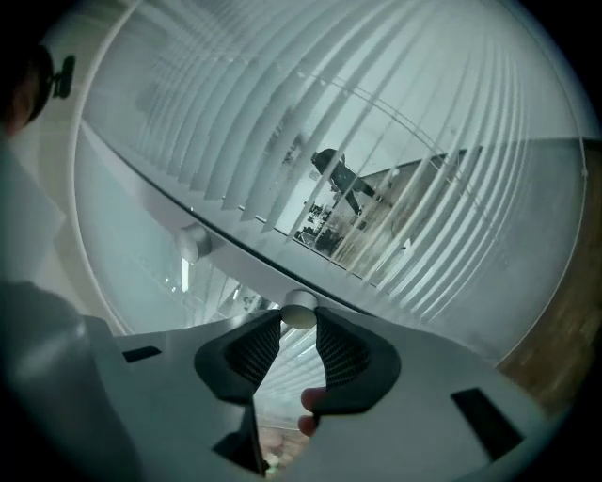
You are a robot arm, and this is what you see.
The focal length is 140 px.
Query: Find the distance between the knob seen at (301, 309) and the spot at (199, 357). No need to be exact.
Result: Roughly 7 cm.
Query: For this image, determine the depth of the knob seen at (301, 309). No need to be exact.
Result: About 10 cm.
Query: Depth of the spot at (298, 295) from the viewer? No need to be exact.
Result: It's 11 cm away.
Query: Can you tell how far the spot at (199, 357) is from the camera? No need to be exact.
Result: 4 cm, roughly.
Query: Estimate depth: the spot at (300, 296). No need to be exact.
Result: The spot at (300, 296) sits about 11 cm away.
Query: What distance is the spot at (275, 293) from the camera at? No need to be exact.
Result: Close to 11 cm.
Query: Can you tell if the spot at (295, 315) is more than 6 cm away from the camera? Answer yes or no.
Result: Yes
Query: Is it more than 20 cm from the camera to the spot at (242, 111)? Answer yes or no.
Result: No
